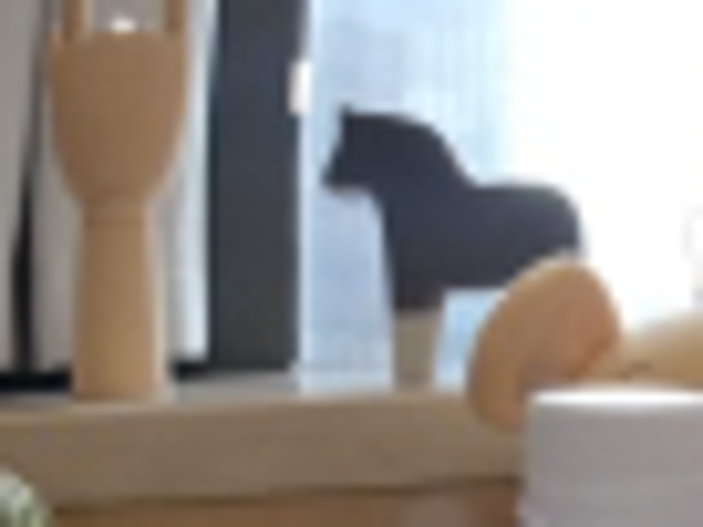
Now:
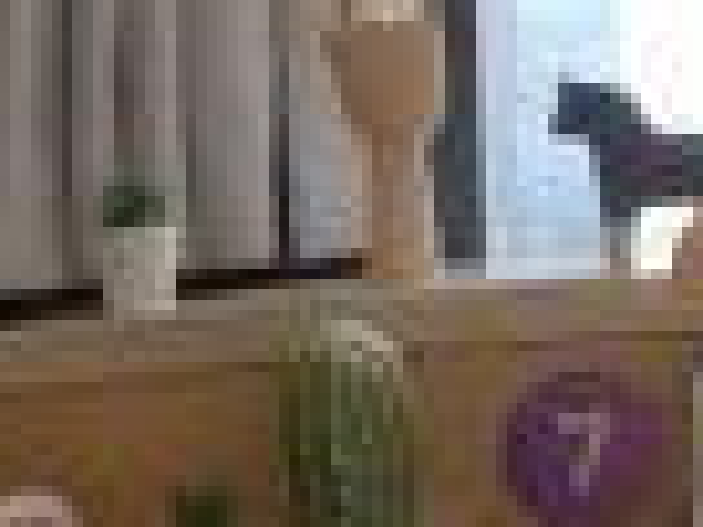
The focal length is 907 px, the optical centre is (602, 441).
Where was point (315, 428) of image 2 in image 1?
out of view
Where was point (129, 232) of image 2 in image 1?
out of view
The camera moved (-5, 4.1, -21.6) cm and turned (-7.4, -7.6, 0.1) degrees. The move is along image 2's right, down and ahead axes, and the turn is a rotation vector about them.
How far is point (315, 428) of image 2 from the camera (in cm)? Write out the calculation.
Same point in image 1: out of view, so can't triangulate
Depth ~ 50.9 cm
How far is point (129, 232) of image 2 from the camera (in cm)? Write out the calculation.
Same point in image 1: out of view, so can't triangulate
Depth ~ 54.2 cm
